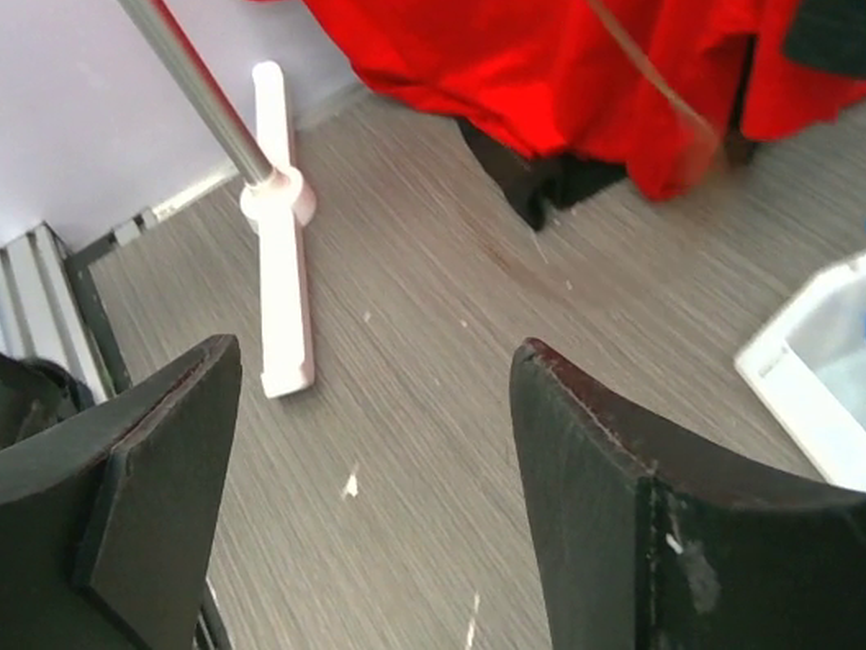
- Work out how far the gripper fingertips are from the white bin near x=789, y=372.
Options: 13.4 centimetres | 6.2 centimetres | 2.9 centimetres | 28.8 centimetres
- 28.8 centimetres
